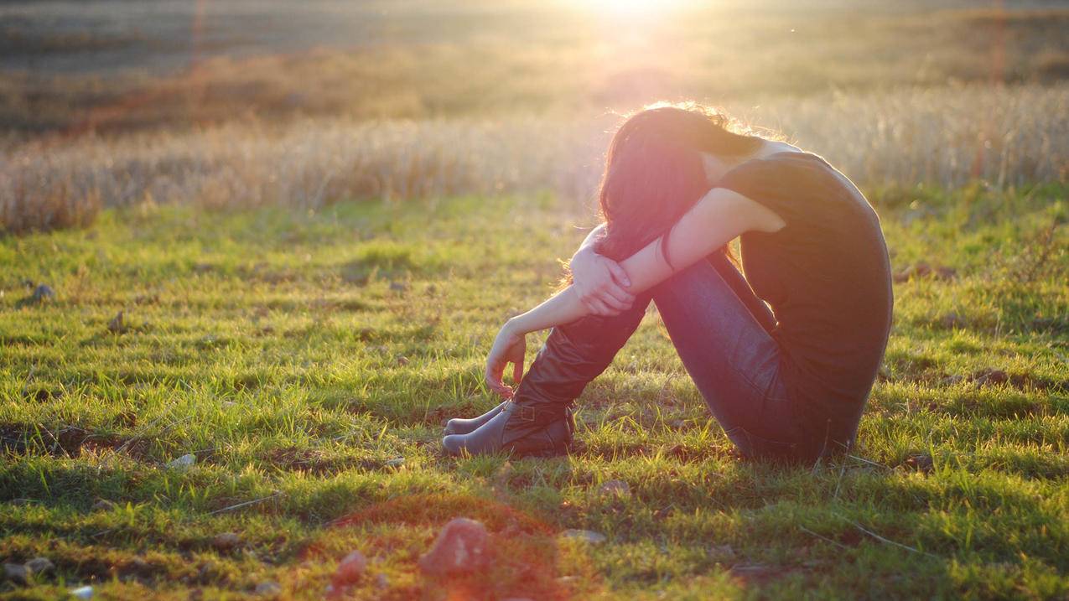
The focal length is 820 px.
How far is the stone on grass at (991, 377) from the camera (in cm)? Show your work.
Opposite edges: (973, 380), (1008, 375)
Physical size ≈ 19.1 cm
Size in pixels = sqrt((1008 - 973)^2 + (380 - 375)^2) = 35 px
Distance from the camera = focal length * physical size / size in pixels = 820 * 19.1 / 35 = 447.5 cm
